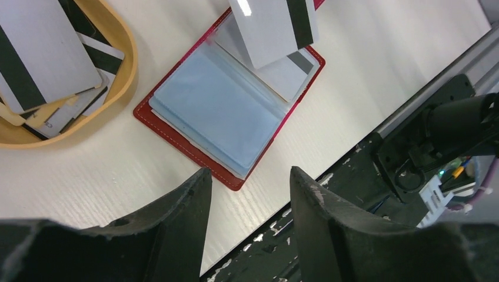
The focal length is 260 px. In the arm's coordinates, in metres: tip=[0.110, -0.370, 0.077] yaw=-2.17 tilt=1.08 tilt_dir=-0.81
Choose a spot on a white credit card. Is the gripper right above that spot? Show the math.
White credit card: pixel (276, 22)
Going straight down, the gripper lands at: (222, 176)
Gap right in the image ~ 0.020 m
Gap up in the image ~ 0.104 m
Image right, in the arm's axes = (cos(yaw), sin(yaw)) = (cos(-2.17), sin(-2.17)) = (-0.564, -0.826)
Image up, in the arm's axes = (-sin(yaw), cos(yaw)) = (0.826, -0.564)
Move = gap right * image right + gap up * image up = 0.020 * (-0.564, -0.826) + 0.104 * (0.826, -0.564) = (0.075, -0.075) m
Goal = tip + move = (0.110, -0.370) + (0.075, -0.075) = (0.185, -0.445) m
Distance to move = sqrt(0.075**2 + (-0.075)**2) = 0.106 m
Lined up (within 0.02 m)? 0.106 >= 0.02, so no
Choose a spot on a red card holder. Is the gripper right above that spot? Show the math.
Red card holder: pixel (169, 133)
Going straight down, the gripper lands at: (222, 176)
Gap right in the image ~ -0.044 m
Gap up in the image ~ 0.032 m
Image right, in the arm's axes = (cos(yaw), sin(yaw)) = (cos(-2.17), sin(-2.17)) = (-0.564, -0.826)
Image up, in the arm's axes = (-sin(yaw), cos(yaw)) = (0.826, -0.564)
Move = gap right * image right + gap up * image up = -0.044 * (-0.564, -0.826) + 0.032 * (0.826, -0.564) = (0.051, 0.018) m
Goal = tip + move = (0.110, -0.370) + (0.051, 0.018) = (0.161, -0.352) m
Distance to move = sqrt(0.051**2 + 0.018**2) = 0.054 m
Lined up (within 0.02 m)? 0.054 >= 0.02, so no
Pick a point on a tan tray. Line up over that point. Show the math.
Tan tray: pixel (16, 138)
Going straight down, the gripper lands at: (222, 176)
Gap right in the image ~ -0.133 m
Gap up in the image ~ 0.022 m
Image right, in the arm's axes = (cos(yaw), sin(yaw)) = (cos(-2.17), sin(-2.17)) = (-0.564, -0.826)
Image up, in the arm's axes = (-sin(yaw), cos(yaw)) = (0.826, -0.564)
Move = gap right * image right + gap up * image up = -0.133 * (-0.564, -0.826) + 0.022 * (0.826, -0.564) = (0.093, 0.097) m
Goal = tip + move = (0.110, -0.370) + (0.093, 0.097) = (0.203, -0.273) m
Distance to move = sqrt(0.093**2 + 0.097**2) = 0.134 m
Lined up already (within 0.02 m)? 0.134 >= 0.02, so no
